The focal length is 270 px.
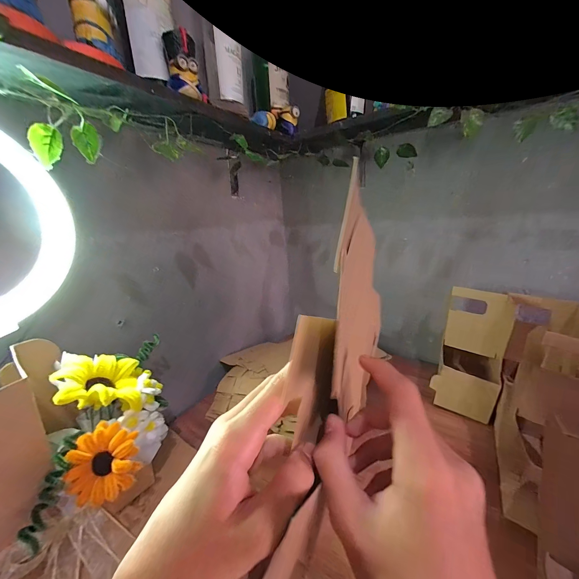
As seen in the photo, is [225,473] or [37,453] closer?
[225,473]

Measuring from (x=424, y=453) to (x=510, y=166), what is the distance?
2.079 ft

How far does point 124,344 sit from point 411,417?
49.2 cm

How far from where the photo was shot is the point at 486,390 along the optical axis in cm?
47.9

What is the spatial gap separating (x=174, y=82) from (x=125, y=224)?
9.13 inches

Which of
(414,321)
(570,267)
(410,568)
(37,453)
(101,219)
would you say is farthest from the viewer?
(414,321)

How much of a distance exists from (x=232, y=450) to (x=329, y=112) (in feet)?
2.213

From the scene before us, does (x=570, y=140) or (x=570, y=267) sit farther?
(x=570, y=267)

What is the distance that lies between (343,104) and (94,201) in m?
0.509

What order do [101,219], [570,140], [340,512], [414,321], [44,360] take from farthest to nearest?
[414,321], [570,140], [101,219], [44,360], [340,512]

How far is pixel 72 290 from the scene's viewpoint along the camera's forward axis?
1.261ft

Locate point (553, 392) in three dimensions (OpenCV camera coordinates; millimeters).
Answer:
(370, 145, 374)

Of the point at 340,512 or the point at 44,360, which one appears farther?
the point at 44,360

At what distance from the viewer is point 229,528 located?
0.132 m

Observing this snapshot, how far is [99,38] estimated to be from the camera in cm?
30.3

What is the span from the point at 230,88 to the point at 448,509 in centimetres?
68.6

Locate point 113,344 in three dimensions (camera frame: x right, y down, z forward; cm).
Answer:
(-30.3, 9.4, 45.9)

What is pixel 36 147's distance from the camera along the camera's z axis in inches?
11.24

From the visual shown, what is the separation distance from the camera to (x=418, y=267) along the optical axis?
0.683 meters

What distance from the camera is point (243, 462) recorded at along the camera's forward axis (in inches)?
5.66

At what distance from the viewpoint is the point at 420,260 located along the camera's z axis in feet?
2.222

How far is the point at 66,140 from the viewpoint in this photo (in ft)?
1.010

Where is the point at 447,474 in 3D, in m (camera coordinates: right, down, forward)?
(0.074, 0.087, 0.125)
